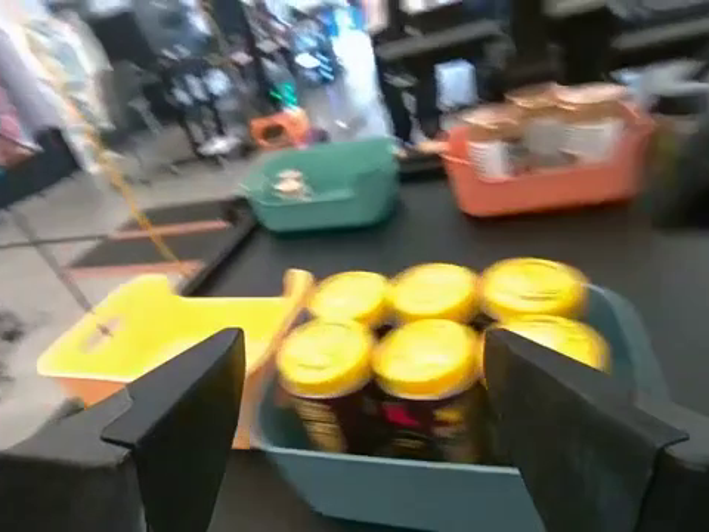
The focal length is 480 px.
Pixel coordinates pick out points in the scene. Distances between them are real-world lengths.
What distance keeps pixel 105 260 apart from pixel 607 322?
10.732 ft

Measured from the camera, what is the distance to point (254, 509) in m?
0.305

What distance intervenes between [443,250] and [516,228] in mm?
84

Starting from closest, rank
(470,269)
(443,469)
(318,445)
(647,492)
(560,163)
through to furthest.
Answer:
(647,492), (443,469), (318,445), (470,269), (560,163)

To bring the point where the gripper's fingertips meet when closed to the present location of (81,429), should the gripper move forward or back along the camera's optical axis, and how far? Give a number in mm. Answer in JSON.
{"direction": "back", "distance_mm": 51}

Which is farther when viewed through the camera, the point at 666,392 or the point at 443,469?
the point at 666,392

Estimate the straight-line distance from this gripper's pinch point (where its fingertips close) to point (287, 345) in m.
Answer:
0.159

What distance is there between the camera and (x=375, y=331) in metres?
0.286

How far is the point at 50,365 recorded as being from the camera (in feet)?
1.187

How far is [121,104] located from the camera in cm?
398.3

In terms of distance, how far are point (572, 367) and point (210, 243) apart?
2.924 meters

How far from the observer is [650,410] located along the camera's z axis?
0.227 ft

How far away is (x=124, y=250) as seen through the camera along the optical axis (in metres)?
3.103

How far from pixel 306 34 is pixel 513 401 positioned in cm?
494.5

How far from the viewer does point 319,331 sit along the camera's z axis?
265mm

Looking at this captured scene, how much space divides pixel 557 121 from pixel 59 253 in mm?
3719

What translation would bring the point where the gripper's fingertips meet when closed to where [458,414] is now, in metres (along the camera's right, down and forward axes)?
(0.047, 0.052, 0.124)

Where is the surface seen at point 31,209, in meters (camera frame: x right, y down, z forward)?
(-3.318, -0.585, 4.690)

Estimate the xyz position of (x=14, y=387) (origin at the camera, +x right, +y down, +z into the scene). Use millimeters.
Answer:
(-1513, 541, 2011)

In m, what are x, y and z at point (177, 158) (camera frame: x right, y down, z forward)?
(-1.757, -1.062, 4.654)

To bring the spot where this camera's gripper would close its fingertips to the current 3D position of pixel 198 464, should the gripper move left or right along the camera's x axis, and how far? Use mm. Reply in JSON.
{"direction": "left", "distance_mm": 28}

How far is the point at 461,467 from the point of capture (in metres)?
0.211

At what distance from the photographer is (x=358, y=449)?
26.5cm

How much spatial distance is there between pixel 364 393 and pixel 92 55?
4783 mm

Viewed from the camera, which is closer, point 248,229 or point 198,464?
point 198,464

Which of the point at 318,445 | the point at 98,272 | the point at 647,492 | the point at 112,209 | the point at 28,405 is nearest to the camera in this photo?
the point at 647,492

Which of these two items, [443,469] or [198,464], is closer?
[198,464]
